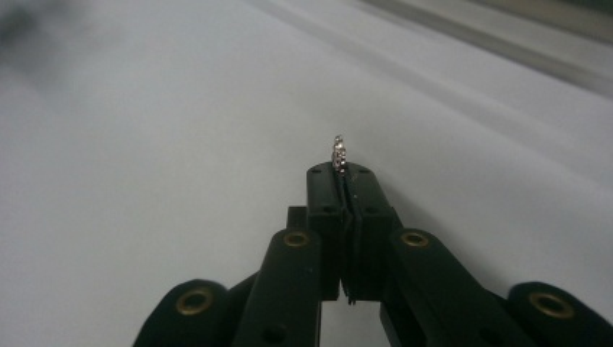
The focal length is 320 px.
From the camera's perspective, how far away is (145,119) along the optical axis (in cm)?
19.4

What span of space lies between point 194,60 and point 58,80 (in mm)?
113

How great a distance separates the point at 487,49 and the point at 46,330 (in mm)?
257

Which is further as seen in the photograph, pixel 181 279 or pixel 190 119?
pixel 190 119

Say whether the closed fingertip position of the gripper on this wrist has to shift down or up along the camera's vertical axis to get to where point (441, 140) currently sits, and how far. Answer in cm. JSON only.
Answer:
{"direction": "up", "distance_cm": 2.2}

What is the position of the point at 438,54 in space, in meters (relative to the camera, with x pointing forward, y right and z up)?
(0.168, 0.072, 0.064)

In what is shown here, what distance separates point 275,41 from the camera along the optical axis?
0.658 ft

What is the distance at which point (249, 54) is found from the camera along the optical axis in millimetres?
200

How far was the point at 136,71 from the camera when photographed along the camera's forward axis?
0.709ft

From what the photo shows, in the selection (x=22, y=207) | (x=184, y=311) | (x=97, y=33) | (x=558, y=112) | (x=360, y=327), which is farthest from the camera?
(x=97, y=33)

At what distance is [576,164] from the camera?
129 millimetres

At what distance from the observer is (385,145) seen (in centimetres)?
15.1

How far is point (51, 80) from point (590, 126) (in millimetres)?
333

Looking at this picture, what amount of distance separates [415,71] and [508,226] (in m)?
0.09

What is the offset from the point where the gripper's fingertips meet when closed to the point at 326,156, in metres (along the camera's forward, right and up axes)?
(0.042, 0.001, 0.015)

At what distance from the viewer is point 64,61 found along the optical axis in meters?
0.24

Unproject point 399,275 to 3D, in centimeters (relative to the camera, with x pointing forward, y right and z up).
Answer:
(6.6, 2.0, -2.1)

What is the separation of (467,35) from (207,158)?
0.514 ft

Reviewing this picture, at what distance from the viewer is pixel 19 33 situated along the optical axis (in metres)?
0.28

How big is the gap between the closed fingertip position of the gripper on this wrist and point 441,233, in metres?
0.05

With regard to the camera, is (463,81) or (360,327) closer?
(360,327)

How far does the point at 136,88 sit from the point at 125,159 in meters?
0.06

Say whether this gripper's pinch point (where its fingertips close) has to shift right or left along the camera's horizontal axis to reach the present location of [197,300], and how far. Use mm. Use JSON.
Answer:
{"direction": "left", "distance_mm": 30}

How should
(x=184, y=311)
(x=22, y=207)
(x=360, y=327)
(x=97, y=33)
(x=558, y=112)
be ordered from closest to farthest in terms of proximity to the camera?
1. (x=184, y=311)
2. (x=360, y=327)
3. (x=558, y=112)
4. (x=22, y=207)
5. (x=97, y=33)

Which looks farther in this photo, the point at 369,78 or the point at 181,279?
the point at 369,78

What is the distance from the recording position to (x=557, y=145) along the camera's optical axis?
0.13m

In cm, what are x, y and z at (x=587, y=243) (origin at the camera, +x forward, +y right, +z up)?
(11.5, 10.4, -2.6)
